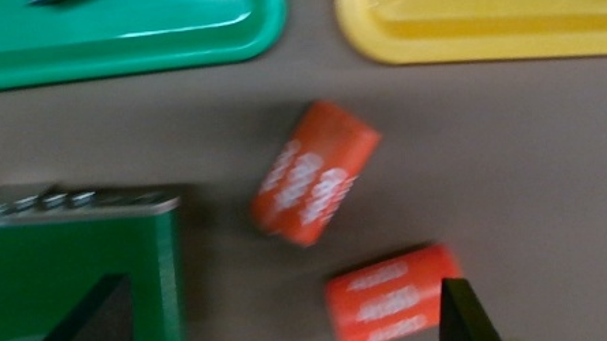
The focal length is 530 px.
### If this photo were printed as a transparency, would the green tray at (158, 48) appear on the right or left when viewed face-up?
Left

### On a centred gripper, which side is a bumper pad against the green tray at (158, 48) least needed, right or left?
Right

